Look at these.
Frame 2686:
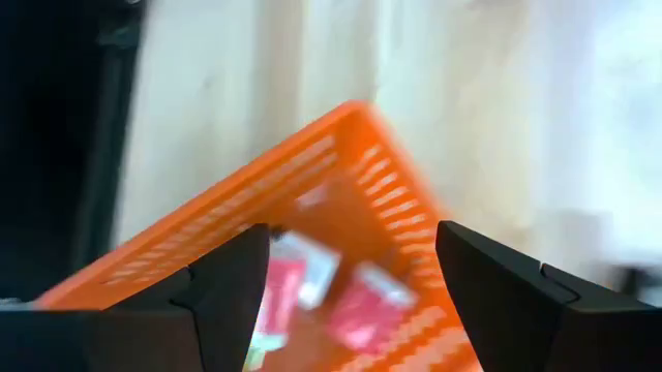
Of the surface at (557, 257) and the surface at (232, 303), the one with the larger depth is the surface at (557, 257).
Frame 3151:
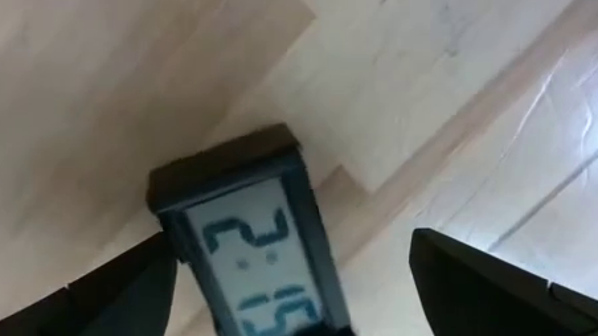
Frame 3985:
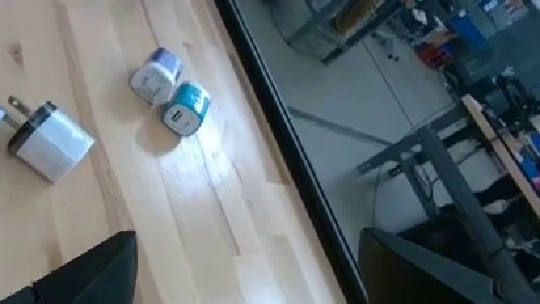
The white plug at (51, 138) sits 0.22 m from the camera.
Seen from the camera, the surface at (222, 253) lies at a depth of 0.31 m.
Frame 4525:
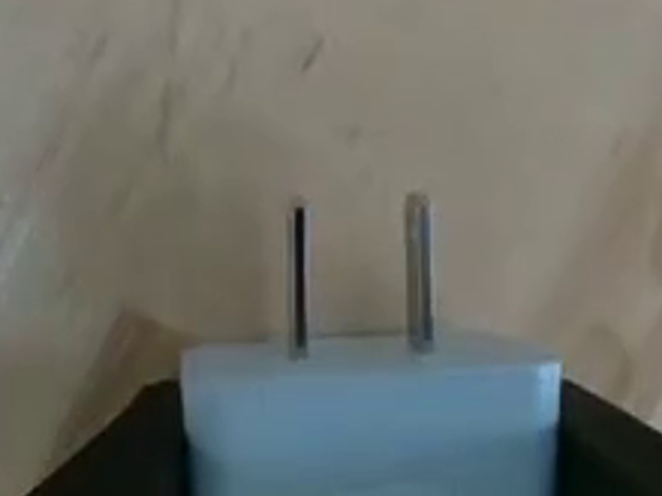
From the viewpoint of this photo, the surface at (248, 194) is 0.11 m away.
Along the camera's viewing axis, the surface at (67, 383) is 0.10 m out.
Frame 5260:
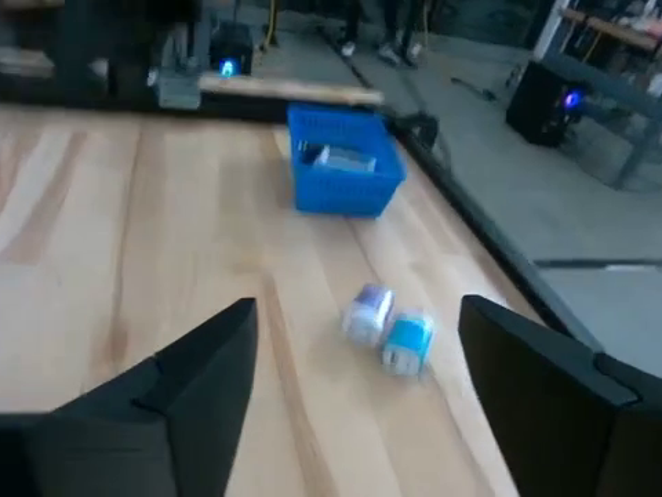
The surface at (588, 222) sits 2.42 m from the camera.
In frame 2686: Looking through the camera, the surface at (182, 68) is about 0.20 m away.
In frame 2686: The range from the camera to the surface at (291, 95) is 0.19 m.
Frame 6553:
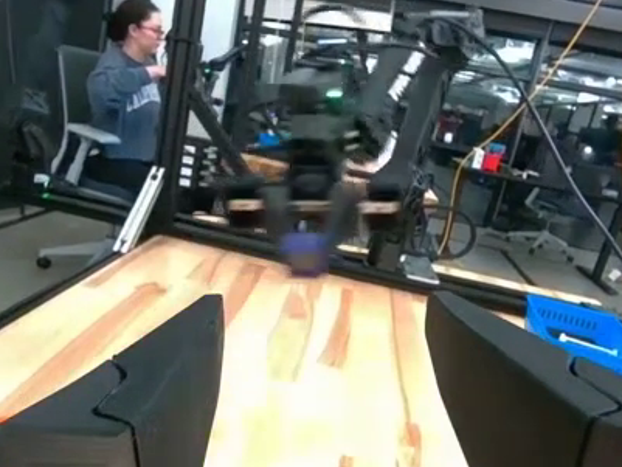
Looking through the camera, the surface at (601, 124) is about 4.27 m away.
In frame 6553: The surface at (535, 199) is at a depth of 4.43 m.
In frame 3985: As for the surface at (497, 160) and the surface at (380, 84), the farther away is the surface at (380, 84).
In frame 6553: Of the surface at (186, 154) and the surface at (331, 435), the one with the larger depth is the surface at (186, 154).
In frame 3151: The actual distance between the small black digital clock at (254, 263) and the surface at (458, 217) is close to 0.06 m.
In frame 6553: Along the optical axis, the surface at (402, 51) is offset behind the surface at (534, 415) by 0.59 m.
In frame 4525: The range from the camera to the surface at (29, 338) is 0.10 m.
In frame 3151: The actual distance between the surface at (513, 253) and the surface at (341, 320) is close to 0.06 m.
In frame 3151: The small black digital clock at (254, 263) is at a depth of 0.10 m.
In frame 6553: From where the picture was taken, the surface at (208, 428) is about 0.09 m away.
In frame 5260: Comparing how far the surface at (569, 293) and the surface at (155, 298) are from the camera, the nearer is the surface at (155, 298).
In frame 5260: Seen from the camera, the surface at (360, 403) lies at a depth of 0.30 m.
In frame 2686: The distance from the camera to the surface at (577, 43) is 0.20 m.
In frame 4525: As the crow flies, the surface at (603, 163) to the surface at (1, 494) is 0.08 m.
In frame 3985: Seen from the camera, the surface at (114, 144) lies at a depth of 0.29 m.
